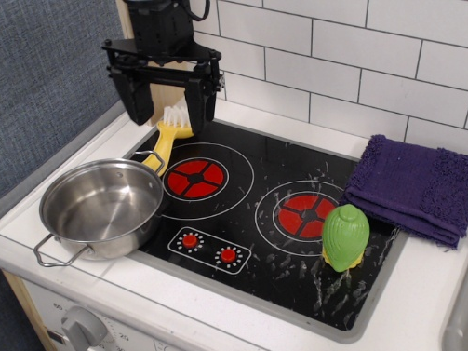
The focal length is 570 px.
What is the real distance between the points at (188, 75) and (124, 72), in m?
0.055
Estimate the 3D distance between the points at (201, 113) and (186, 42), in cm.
5.8
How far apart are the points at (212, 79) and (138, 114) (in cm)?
8.1
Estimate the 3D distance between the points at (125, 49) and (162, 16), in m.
0.051
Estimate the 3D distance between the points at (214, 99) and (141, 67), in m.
0.064
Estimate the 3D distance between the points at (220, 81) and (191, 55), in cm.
2.9
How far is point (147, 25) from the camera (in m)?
0.419
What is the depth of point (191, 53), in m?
0.434
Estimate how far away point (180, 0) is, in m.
0.431
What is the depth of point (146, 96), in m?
0.487
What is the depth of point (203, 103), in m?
0.444
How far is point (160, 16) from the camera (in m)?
0.412
